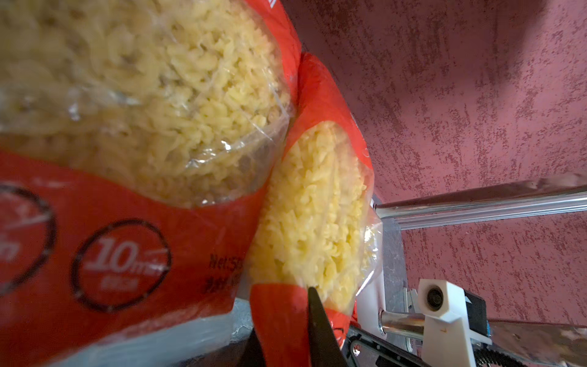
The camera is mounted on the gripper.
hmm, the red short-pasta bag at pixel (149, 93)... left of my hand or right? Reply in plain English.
In this image, the red short-pasta bag at pixel (149, 93) sits on the gripper's left.

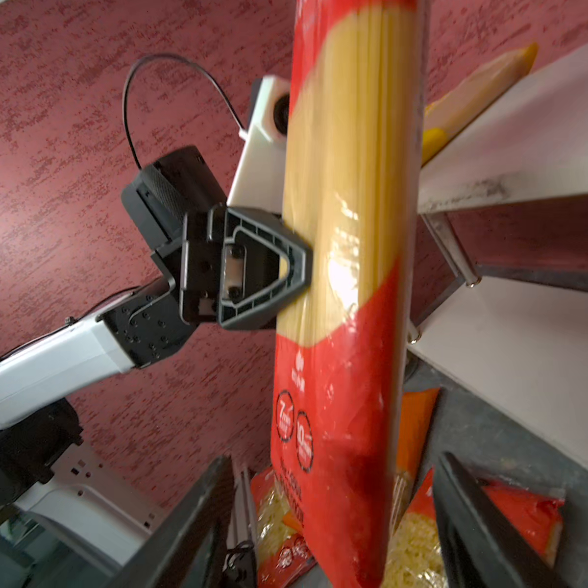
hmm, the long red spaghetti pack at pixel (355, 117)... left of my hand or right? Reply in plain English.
In this image, the long red spaghetti pack at pixel (355, 117) sits on the gripper's right.

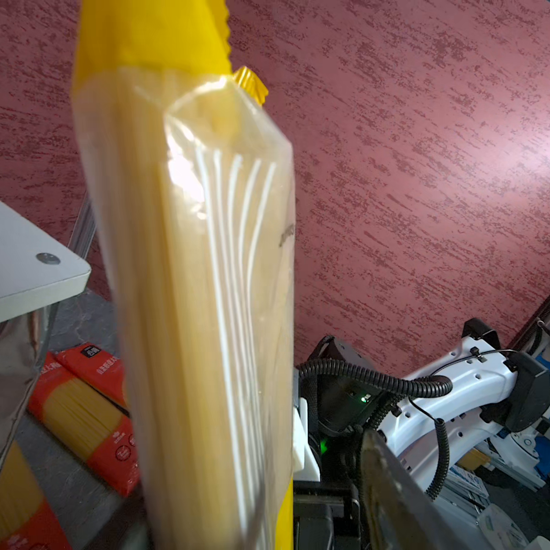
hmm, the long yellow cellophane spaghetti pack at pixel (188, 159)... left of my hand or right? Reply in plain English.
In this image, the long yellow cellophane spaghetti pack at pixel (188, 159) sits on the gripper's left.

